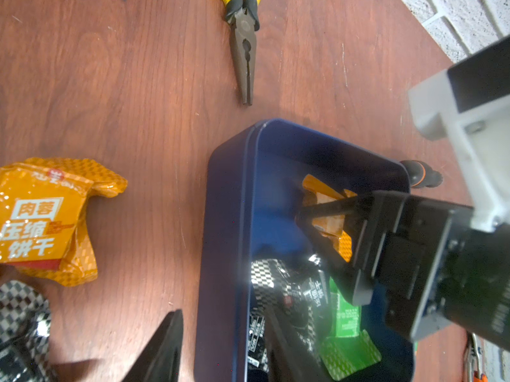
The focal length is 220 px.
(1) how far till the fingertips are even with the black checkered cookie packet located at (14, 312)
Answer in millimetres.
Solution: 6 mm
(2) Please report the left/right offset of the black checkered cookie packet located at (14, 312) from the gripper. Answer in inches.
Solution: 4.0 in left
